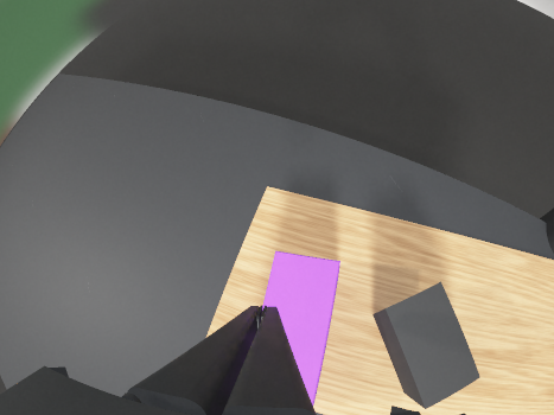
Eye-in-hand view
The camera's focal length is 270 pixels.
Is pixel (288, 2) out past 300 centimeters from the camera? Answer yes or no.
no
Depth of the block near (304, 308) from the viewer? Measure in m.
About 0.200 meters.
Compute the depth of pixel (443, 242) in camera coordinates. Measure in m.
I'd say 0.254 meters.
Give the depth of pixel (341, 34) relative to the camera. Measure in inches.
The camera is 65.2 inches from pixel (341, 34).
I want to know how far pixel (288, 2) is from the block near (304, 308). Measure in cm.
272.9 centimeters
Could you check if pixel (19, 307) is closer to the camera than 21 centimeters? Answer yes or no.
no
